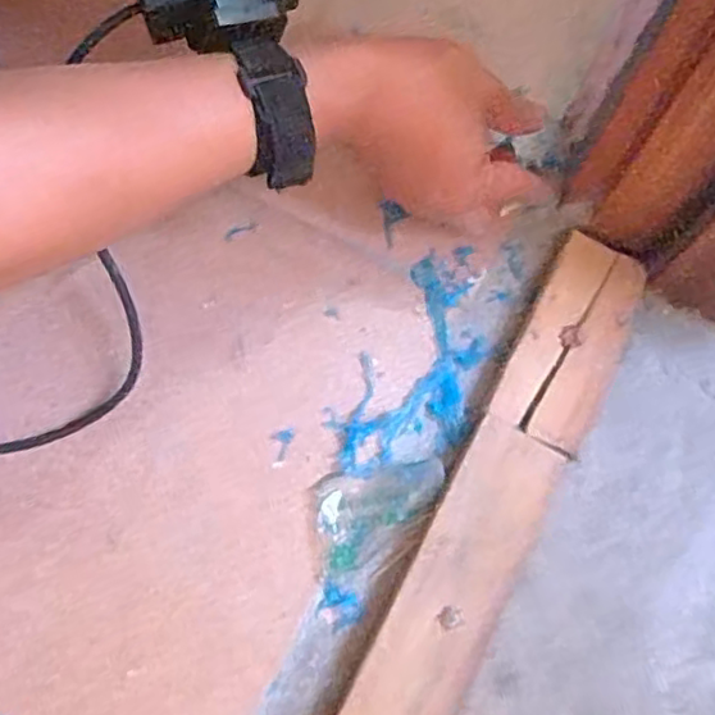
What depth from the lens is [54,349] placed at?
404mm

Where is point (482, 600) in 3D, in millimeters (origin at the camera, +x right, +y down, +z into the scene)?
(55, 101, 373)

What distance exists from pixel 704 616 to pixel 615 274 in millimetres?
161

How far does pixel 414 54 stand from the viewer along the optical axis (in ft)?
1.06

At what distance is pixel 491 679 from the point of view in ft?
1.24

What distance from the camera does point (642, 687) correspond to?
0.38 meters

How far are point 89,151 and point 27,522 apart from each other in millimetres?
200

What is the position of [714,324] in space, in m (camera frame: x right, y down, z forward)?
(0.187, -0.021, 0.411)

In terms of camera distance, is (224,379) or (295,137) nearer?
(295,137)

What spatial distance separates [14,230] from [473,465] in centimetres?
23.0

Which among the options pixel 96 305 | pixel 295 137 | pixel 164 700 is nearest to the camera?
pixel 295 137

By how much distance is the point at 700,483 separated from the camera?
1.316ft

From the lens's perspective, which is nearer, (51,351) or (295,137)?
(295,137)

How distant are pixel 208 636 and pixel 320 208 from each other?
21.5 centimetres

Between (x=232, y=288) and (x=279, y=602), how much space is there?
15.3cm

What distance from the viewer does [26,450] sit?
394mm

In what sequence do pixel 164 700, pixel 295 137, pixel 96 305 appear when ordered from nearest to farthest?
pixel 295 137 < pixel 164 700 < pixel 96 305

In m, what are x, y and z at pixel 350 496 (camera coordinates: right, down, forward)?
(-0.004, 0.061, 0.388)

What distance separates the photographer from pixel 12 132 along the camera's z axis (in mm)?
250

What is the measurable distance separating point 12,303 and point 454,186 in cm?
24.2

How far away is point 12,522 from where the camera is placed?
15.24 inches

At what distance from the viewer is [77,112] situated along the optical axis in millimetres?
261

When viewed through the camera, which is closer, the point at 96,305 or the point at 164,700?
the point at 164,700
